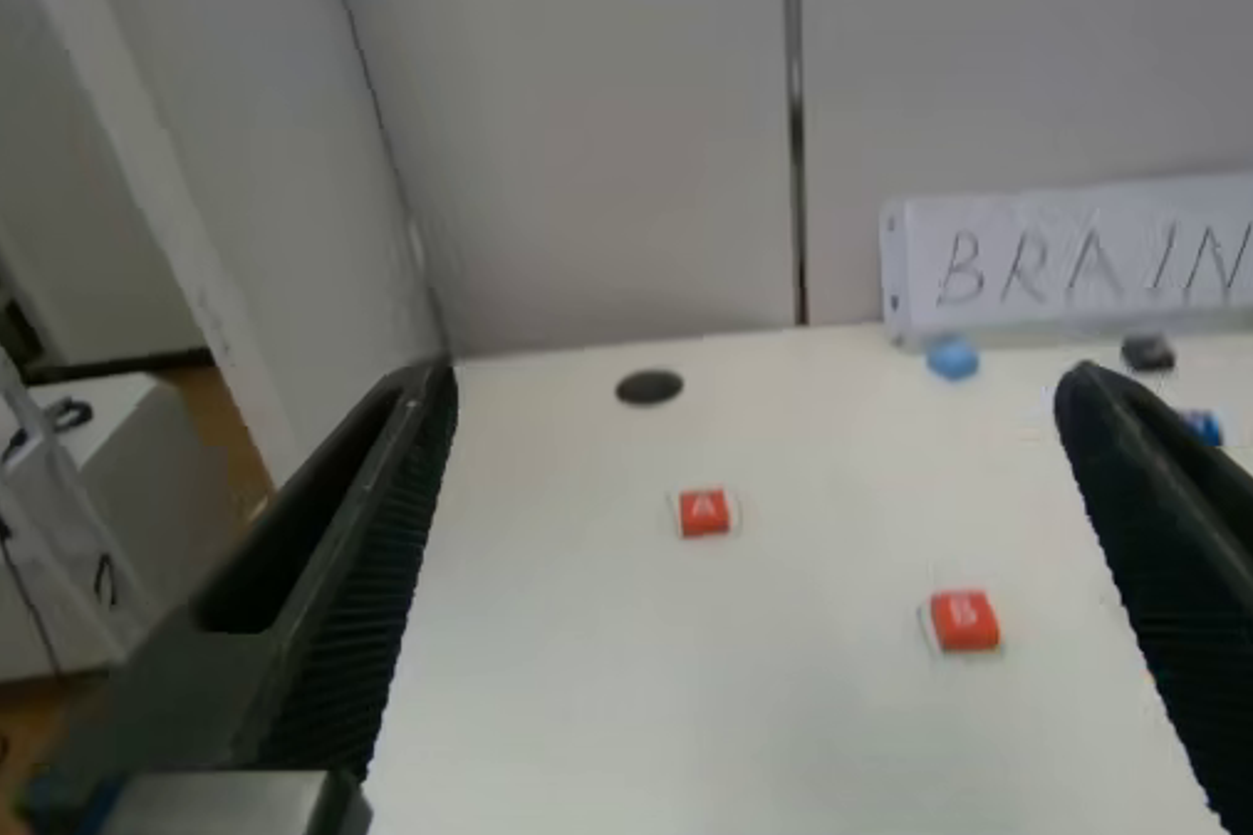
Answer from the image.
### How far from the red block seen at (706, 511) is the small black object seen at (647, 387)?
Roughly 186 millimeters.

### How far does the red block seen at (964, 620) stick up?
Its top is 15 millimeters up.

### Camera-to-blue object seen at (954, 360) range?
I'd estimate 645 millimeters.

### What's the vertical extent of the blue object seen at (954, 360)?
It's 17 millimeters tall.

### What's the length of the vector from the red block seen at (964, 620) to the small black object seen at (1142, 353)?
Somewhere around 331 millimeters.

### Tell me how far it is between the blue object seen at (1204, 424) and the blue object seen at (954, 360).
Somewhere around 179 millimeters.

